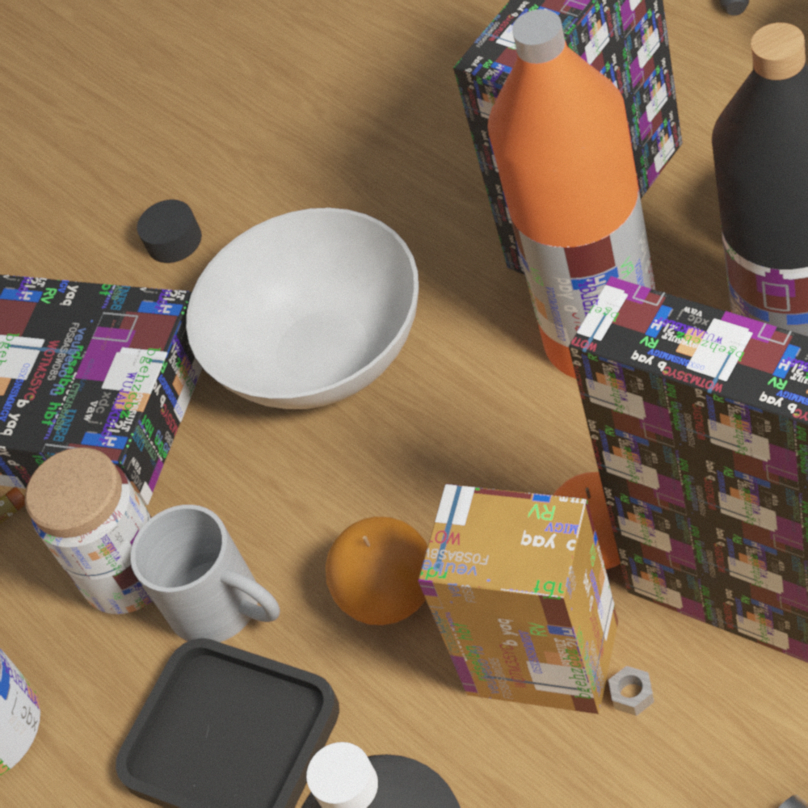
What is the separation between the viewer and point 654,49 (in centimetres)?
133.1

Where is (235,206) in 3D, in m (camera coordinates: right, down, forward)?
(-0.139, -0.163, 1.502)

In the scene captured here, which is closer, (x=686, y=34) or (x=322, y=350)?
(x=322, y=350)

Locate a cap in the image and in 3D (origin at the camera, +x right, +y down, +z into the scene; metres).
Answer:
[169, 231], at (-0.190, -0.139, 1.466)

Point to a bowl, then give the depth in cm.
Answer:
(305, 308), 141.5 cm

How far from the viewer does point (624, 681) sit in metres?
1.173

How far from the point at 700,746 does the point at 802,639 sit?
94 millimetres

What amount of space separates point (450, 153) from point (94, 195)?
1.012ft

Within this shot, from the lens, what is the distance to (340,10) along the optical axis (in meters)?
1.611

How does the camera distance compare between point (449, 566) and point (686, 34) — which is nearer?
point (449, 566)

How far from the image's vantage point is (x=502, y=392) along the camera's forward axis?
4.378 feet

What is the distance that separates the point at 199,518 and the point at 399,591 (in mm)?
154

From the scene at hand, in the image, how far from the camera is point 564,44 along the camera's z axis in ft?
3.626

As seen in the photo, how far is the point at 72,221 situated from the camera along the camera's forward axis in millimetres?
1533

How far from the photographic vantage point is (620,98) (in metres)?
1.152

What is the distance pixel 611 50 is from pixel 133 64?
0.528 m

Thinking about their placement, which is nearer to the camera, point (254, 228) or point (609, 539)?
point (609, 539)

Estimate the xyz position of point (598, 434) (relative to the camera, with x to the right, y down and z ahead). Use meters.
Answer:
(0.113, 0.018, 1.058)

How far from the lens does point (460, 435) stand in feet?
4.332
